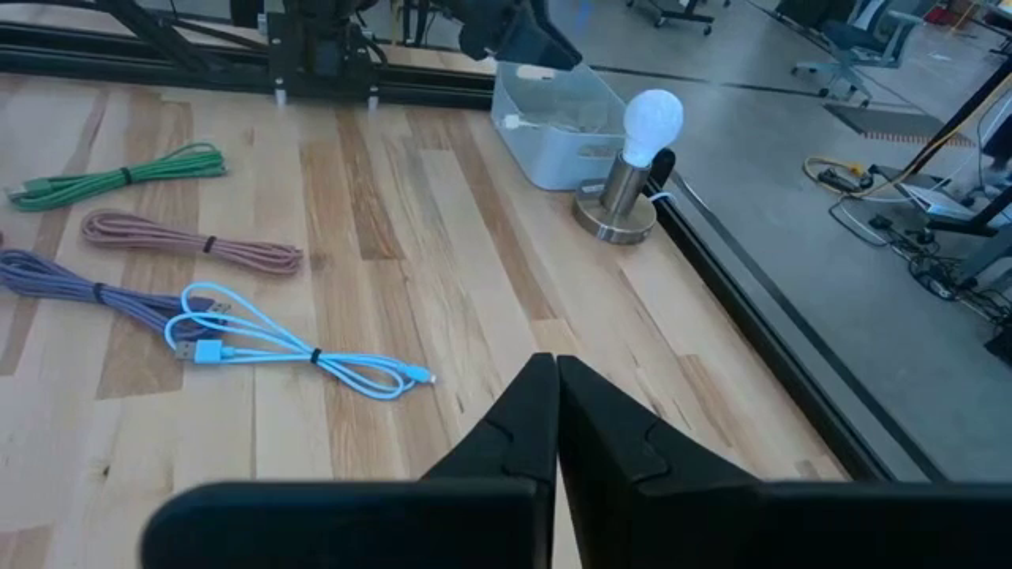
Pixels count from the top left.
1. Would you mind estimating how wide the white bulb at (655, 116) is?
[A] 1 cm [B] 5 cm [C] 3 cm [D] 2 cm
B
2. From where this photo was taken, how far away is the white bulb at (655, 116)?
[A] 50 cm [B] 19 cm [C] 82 cm [D] 31 cm
A
